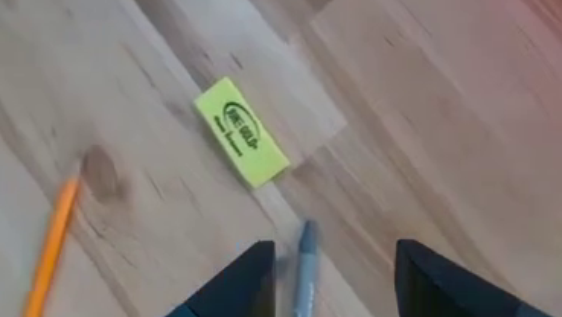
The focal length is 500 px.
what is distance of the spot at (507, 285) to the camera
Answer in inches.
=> 7.8 inches.
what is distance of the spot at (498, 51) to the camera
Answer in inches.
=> 8.3 inches.
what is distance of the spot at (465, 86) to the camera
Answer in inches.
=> 8.3 inches.
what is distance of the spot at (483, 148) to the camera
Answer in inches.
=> 8.1 inches.
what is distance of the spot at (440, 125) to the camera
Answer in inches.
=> 8.3 inches.
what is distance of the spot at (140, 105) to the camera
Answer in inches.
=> 9.6 inches.
